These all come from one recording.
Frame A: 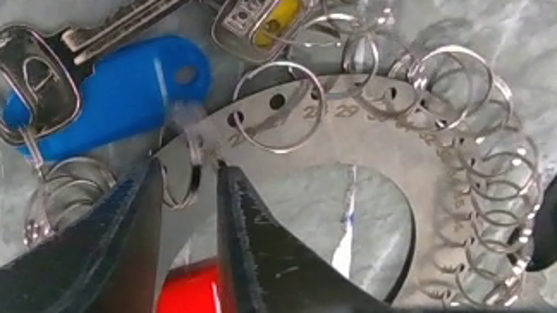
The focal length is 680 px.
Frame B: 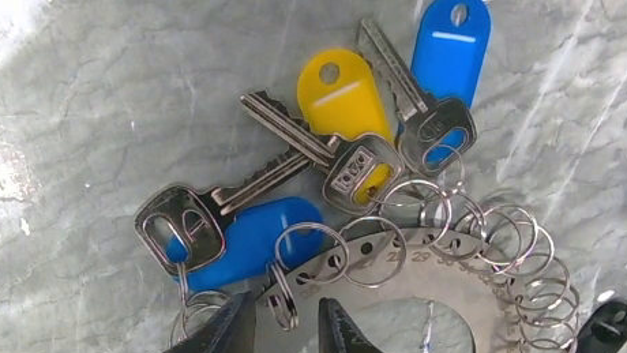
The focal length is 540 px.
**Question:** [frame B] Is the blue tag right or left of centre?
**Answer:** right

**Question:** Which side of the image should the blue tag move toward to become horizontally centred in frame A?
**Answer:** right

